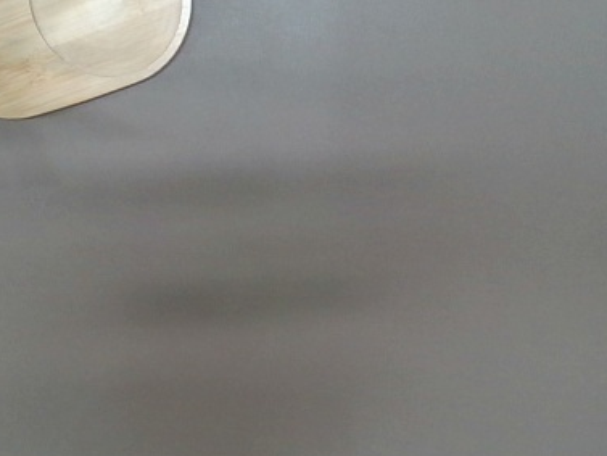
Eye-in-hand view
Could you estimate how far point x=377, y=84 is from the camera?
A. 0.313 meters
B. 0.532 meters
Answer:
B.
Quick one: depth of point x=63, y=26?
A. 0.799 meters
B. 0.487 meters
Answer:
B.
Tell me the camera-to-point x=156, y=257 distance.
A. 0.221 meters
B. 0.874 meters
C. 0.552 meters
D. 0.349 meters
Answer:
C.
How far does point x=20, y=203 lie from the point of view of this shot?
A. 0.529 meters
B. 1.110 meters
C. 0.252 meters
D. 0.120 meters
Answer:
A.
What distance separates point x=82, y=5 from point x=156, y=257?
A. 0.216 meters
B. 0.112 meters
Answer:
A.
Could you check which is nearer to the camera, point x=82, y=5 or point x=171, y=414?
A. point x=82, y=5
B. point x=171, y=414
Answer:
A.
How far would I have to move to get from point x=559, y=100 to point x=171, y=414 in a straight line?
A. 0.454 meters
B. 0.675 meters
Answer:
A.
